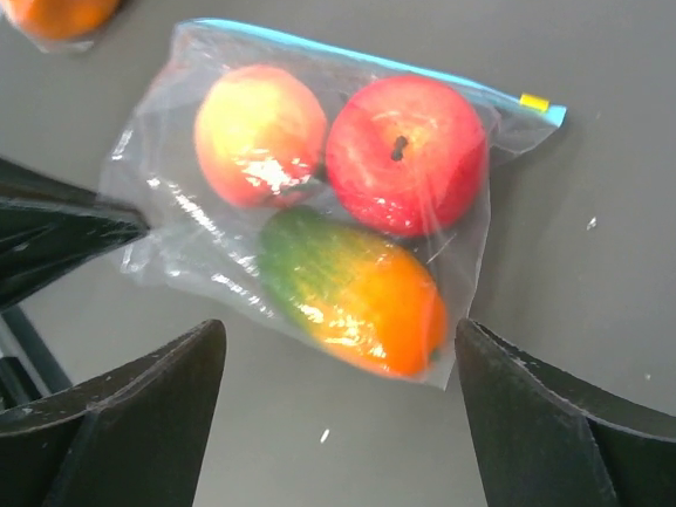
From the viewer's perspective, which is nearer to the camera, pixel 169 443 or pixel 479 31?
pixel 169 443

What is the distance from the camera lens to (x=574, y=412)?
0.248 ft

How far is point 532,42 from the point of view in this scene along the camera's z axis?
0.856 ft

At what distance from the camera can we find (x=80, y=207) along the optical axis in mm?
200

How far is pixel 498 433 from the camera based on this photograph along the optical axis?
106 mm

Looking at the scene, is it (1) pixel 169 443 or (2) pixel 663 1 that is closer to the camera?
(1) pixel 169 443

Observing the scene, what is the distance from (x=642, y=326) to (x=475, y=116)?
0.13 metres

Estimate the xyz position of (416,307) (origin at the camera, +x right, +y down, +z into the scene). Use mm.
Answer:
(34, 23, 197)

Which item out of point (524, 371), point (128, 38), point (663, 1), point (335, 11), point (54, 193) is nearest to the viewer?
point (524, 371)

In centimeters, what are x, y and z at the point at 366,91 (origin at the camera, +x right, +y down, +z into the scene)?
(1.4, -7.7, 22.0)

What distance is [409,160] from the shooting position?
0.20 metres

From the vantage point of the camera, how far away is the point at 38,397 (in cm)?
36.5

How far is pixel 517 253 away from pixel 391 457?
129 millimetres

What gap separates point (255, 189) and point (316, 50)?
13.7 cm

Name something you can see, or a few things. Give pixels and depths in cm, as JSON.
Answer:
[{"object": "apple", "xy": [405, 153], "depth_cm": 20.3}, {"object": "mango", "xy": [352, 289], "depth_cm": 20.1}, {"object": "peach", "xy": [260, 134], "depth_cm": 22.4}, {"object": "zip-top bag", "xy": [316, 200], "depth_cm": 23.0}]

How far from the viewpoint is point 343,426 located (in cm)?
26.0

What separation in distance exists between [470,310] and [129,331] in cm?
24.4

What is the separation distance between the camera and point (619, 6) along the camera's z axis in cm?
24.6
